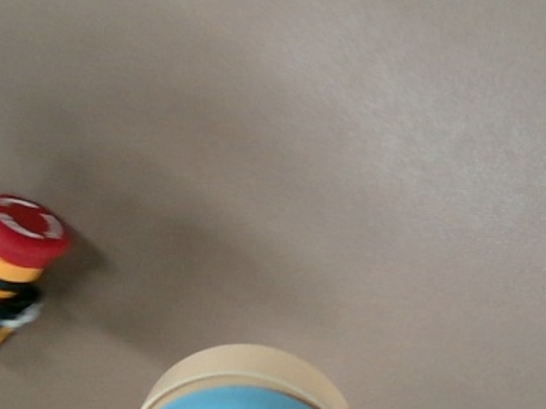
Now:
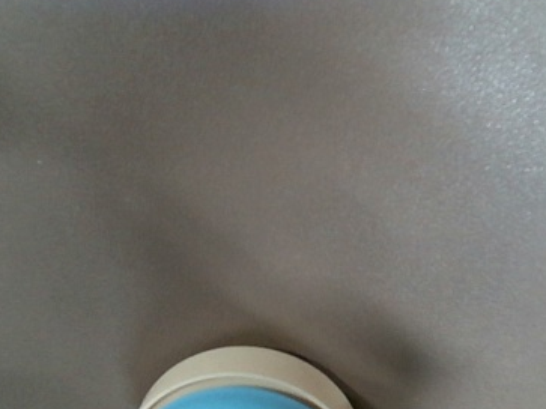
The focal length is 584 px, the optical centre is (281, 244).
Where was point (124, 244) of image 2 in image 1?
[219, 261]
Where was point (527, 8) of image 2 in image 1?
[418, 149]
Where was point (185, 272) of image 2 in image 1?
[251, 276]
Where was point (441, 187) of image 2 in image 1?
[382, 231]
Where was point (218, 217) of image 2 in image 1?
[270, 247]
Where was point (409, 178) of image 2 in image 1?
[366, 227]
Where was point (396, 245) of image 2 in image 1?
[360, 261]
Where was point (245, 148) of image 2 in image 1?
[285, 212]
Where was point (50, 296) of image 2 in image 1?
[175, 290]
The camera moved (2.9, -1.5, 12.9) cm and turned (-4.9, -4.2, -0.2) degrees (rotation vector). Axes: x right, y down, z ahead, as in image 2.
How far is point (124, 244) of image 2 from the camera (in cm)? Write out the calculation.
Match in image 1: (219, 261)
Lens distortion: small
With the camera's turn undone = (219, 261) rotated by (4.9, 4.2, 0.2) degrees = (262, 211)
Shift in x = 262 - 124 = 138 px
Pixels from centre = 262 - 281 = -19 px
Depth = (focal length * move right - pixels from centre * move ahead) / shift = (584 * 2.9 - (-19) * 12.9) / 138 = (1693.6 - (-245.1)) / 138 = 1938.7 / 138 = 14.0 cm
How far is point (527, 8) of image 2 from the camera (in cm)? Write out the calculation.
Match in image 1: (418, 149)
Lens distortion: small
With the camera's turn undone = (418, 149) rotated by (4.9, 4.2, 0.2) degrees = (467, 95)
Shift in y = 95 - 8 = 87 px
Pixels from centre = 95 - 244 = -149 px
Depth = (focal length * move down - pixels from centre * move ahead) / shift = (584 * (-1.5) - (-149) * 12.9) / 87 = (-876 - (-1922.1)) / 87 = 1046.1 / 87 = 12.0 cm
